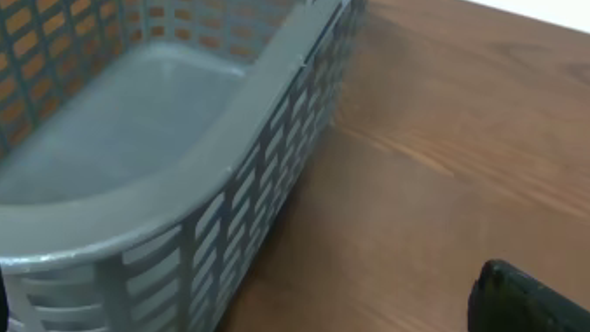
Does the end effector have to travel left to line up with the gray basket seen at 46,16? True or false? True
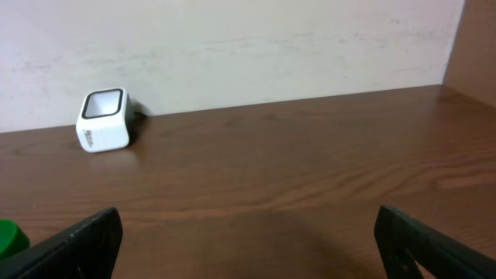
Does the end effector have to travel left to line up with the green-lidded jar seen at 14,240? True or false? True
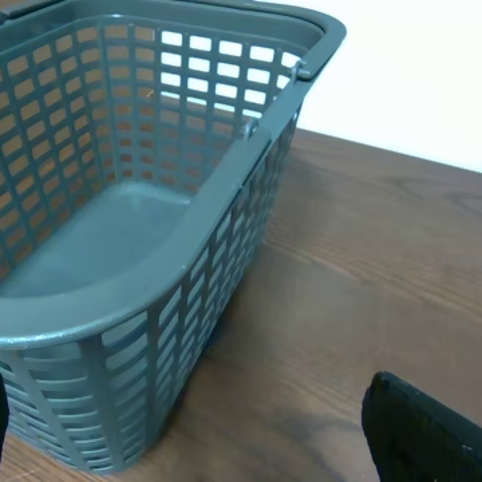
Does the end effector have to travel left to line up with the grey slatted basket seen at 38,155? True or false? True
